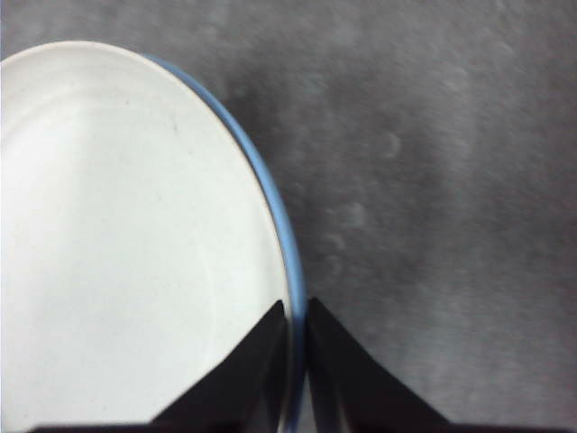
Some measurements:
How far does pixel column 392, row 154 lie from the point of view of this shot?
Roughly 0.221 meters.
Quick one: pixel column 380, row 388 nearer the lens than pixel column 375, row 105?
yep
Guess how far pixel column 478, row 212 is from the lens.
It's about 0.198 meters away.
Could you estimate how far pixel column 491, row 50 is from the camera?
Roughly 0.214 meters from the viewpoint.
